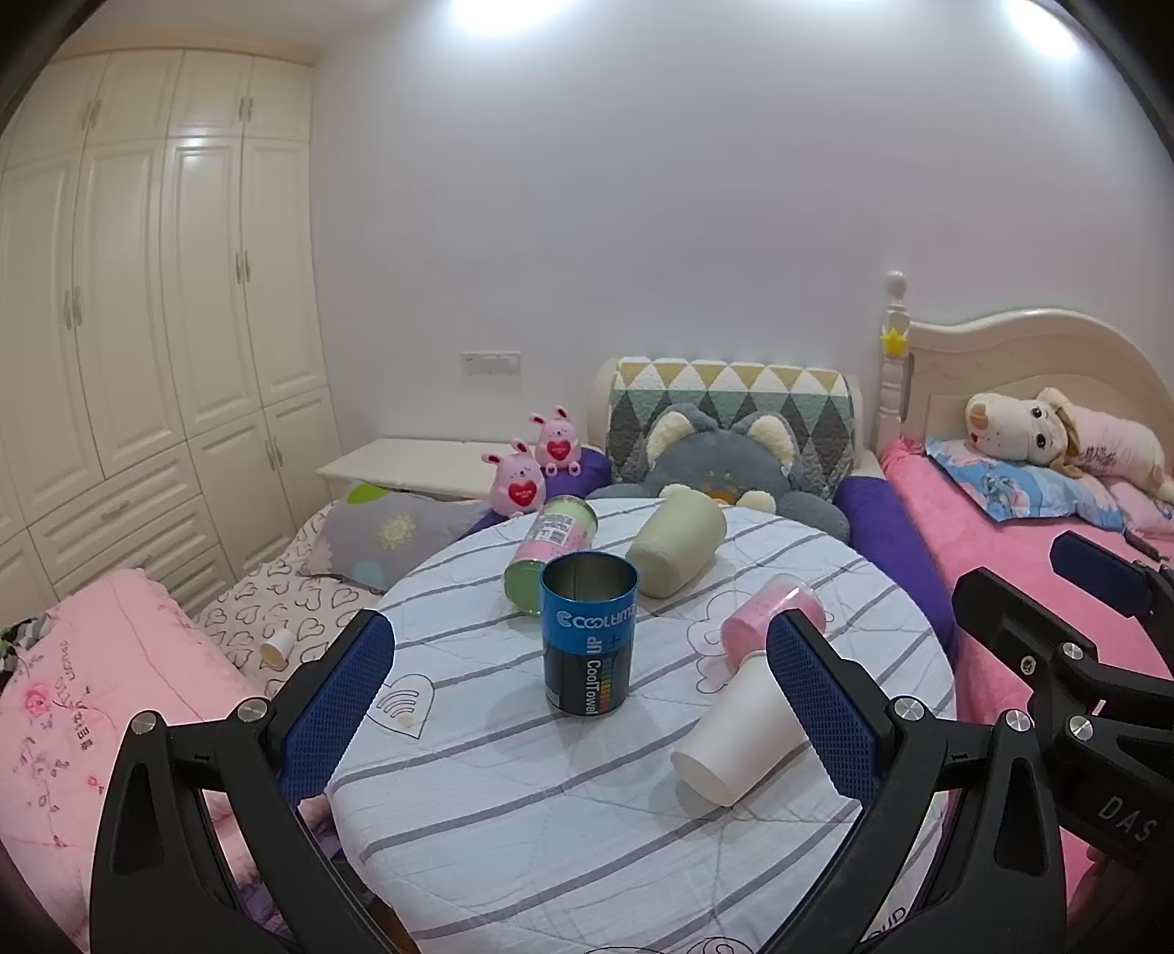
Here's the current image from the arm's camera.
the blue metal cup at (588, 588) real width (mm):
57
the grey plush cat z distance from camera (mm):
945
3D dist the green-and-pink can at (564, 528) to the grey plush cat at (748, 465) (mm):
651
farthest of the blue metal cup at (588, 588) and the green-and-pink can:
green-and-pink can
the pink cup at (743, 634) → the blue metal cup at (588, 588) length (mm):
119
